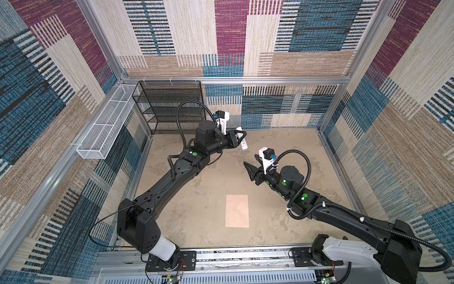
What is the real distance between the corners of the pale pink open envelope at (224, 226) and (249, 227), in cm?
11.4
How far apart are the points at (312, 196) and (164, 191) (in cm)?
44.7
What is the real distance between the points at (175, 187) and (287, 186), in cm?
36.1
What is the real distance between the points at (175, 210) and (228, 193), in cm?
27.3
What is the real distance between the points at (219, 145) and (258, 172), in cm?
17.2
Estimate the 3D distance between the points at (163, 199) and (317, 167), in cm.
86.2
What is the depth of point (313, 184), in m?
0.96
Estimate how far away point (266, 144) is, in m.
1.15
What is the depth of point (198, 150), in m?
0.59
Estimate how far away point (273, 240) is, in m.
0.80
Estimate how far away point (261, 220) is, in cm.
85.3
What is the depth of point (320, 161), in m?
1.06
